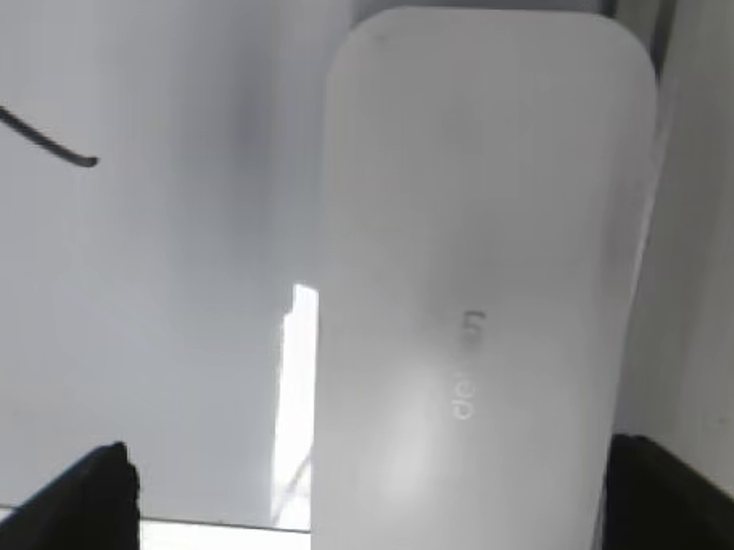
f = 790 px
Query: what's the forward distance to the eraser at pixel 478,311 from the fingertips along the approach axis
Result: ~5.2 cm
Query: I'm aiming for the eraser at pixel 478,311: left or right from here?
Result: Right
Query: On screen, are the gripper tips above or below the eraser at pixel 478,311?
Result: Below
